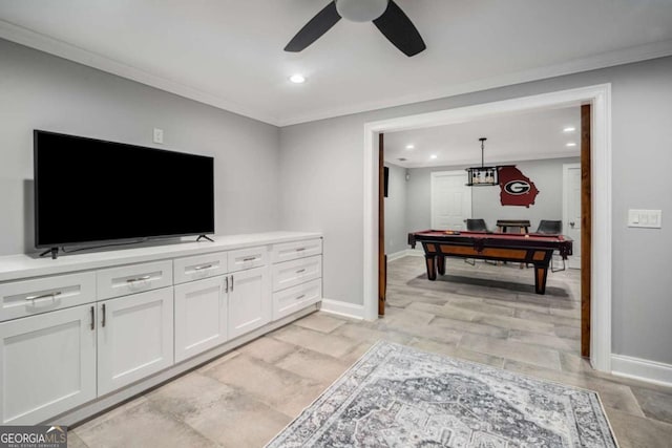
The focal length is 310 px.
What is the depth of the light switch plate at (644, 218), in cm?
223.0
